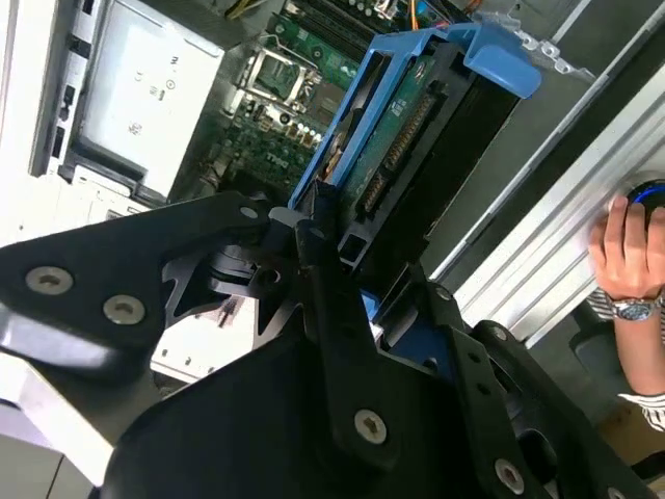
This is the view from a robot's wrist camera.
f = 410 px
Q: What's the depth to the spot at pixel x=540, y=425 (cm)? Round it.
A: about 9 cm
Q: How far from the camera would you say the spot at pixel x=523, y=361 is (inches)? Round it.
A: about 4 in
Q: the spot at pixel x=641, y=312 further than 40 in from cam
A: no
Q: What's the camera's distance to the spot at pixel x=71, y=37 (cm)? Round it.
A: about 27 cm
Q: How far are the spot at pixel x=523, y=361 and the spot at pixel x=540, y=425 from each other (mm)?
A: about 19 mm
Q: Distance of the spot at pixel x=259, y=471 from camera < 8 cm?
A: yes
